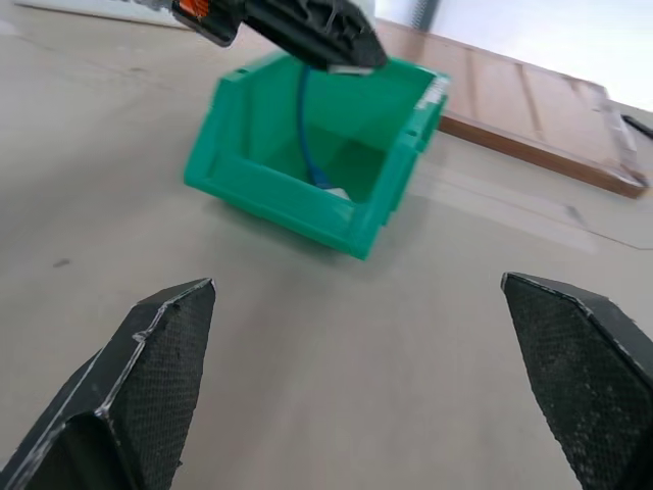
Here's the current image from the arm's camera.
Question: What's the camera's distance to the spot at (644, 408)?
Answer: 5.8 cm

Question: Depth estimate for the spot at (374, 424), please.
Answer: 17.3 cm

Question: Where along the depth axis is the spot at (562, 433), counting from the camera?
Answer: 7.7 cm

